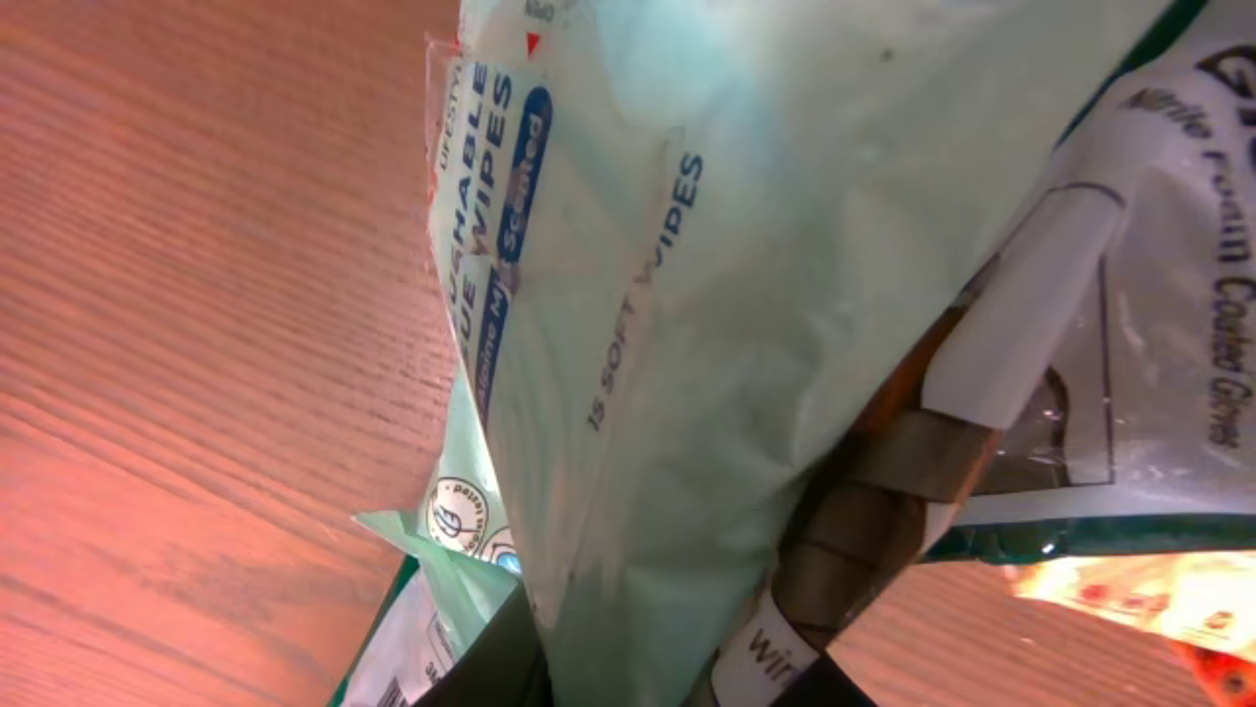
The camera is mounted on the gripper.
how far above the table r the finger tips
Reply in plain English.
To bring its tips level with the table, the hand must descend 0.057 meters.
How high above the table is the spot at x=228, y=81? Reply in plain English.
Measured up from the table, the spot at x=228, y=81 is at 0.000 meters.
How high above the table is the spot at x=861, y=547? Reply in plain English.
Measured up from the table, the spot at x=861, y=547 is at 0.079 meters.
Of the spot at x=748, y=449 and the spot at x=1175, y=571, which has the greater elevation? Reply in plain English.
The one that's higher is the spot at x=748, y=449.
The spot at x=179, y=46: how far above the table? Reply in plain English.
Relative to the table, the height of the spot at x=179, y=46 is 0.000 meters.
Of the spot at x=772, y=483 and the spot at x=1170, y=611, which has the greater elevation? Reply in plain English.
Of the spot at x=772, y=483 and the spot at x=1170, y=611, the spot at x=772, y=483 is higher.
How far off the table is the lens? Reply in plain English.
The lens's height over the table is 0.128 meters.
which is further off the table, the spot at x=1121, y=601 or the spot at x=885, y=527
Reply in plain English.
Of the spot at x=1121, y=601 and the spot at x=885, y=527, the spot at x=885, y=527 is higher.
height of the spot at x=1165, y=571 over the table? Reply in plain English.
The spot at x=1165, y=571 is 0.029 meters above the table.
